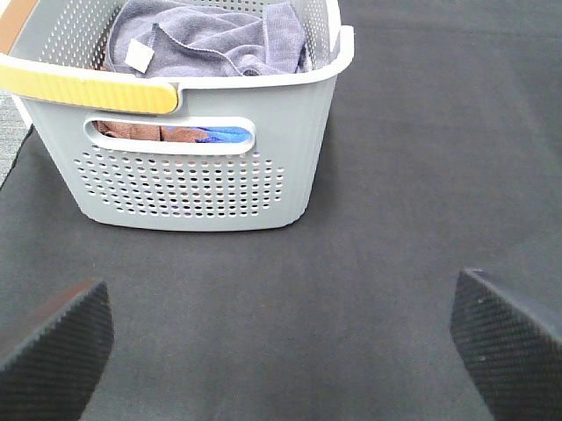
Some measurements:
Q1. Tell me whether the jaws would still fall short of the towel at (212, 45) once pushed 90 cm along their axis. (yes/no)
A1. no

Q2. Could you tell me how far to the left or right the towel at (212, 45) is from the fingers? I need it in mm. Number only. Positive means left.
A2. +70

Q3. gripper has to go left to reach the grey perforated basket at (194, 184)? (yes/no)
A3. yes

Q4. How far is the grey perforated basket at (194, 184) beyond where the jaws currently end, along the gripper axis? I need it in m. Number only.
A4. 0.236

